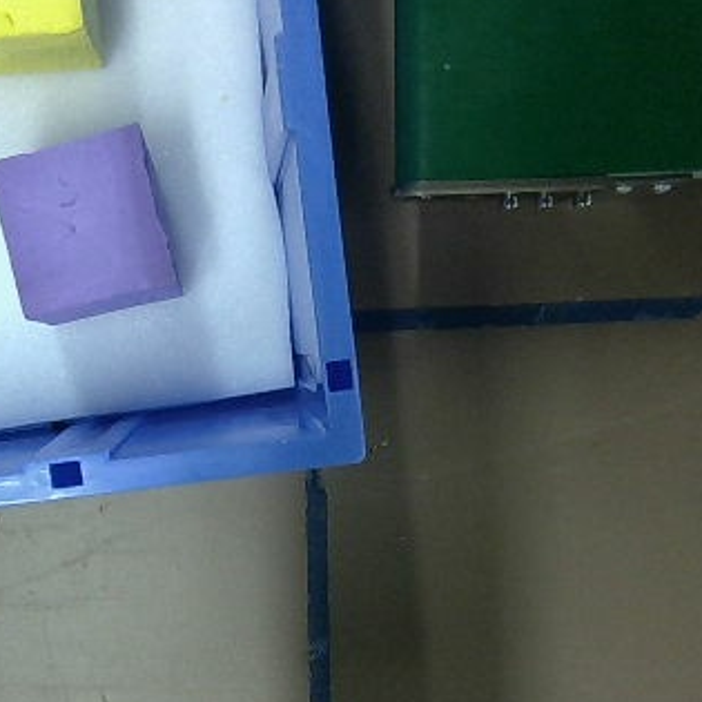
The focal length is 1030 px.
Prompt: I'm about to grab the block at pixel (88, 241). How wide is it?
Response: 5.8 cm.

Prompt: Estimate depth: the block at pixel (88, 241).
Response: 37.9 cm.

